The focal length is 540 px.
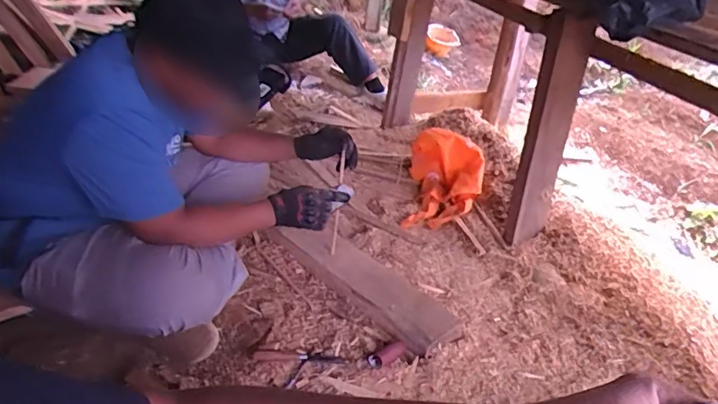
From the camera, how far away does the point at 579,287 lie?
138.0cm

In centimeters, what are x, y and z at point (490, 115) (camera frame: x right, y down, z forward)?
(59.3, -39.0, 240.6)

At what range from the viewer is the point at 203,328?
3.518 feet

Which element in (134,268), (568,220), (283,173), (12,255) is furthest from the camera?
(283,173)

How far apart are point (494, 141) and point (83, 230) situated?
1.332m

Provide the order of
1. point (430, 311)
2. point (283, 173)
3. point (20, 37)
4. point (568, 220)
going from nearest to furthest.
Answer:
point (430, 311) < point (568, 220) < point (283, 173) < point (20, 37)

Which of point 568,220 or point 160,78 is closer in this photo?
point 160,78

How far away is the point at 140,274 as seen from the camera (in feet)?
3.130

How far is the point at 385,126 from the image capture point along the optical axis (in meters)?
2.171

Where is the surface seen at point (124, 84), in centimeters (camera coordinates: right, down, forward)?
(-45.3, -22.8, 103.4)

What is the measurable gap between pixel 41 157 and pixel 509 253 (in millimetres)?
1174

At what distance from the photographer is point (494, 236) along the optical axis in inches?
62.40

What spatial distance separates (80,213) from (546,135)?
3.565 ft

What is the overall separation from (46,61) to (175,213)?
66.85 inches

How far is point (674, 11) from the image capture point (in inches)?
38.03

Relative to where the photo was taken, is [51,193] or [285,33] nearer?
[51,193]

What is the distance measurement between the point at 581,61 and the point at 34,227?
1246 millimetres

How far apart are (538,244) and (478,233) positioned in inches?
6.78

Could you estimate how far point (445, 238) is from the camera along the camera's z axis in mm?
1590

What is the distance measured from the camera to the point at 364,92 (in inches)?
107.82

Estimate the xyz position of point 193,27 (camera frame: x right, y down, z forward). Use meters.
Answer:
(-0.283, -0.299, 0.915)

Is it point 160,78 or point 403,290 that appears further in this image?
point 403,290

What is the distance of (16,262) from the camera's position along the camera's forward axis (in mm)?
1048
